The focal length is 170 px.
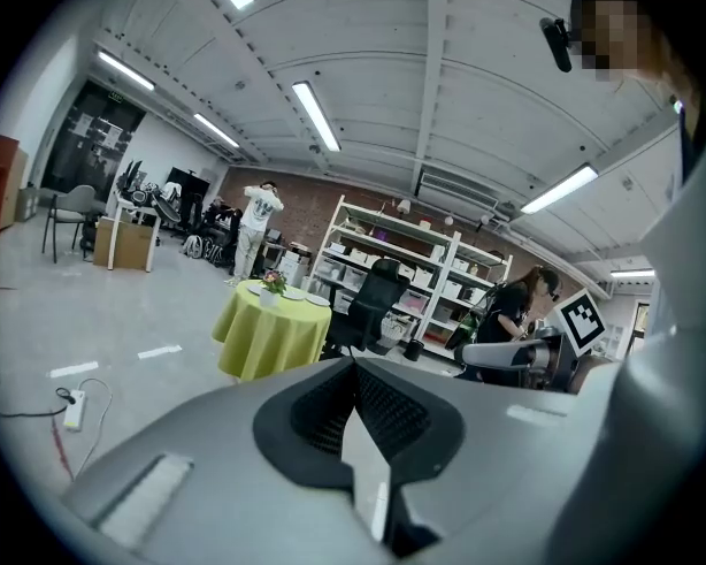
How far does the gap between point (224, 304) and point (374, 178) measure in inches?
137.47

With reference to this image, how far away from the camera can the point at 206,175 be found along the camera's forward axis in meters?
3.503

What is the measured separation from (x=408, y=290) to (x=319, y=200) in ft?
8.721

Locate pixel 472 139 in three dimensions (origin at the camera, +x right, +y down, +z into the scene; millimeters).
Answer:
(1427, -1691, 1448)

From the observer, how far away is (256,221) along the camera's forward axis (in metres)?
2.346

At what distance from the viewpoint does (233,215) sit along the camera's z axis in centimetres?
256.5

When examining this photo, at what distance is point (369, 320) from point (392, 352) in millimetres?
1356

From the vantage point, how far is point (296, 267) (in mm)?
3003

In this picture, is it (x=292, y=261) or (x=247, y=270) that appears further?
(x=292, y=261)

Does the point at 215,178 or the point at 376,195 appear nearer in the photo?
the point at 376,195

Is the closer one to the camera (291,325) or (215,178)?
(291,325)

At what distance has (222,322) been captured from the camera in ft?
2.163

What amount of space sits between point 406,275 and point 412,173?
1857 millimetres

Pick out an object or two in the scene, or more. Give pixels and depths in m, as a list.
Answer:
- distant table [271, 331]: 0.626 m
- back wall [311, 197]: 3.545 m

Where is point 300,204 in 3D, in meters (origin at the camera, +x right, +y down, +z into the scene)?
(-1.178, -1.755, 3.589)

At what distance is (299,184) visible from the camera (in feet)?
11.862

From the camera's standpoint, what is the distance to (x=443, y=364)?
2.354m

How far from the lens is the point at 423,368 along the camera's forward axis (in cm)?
206.1
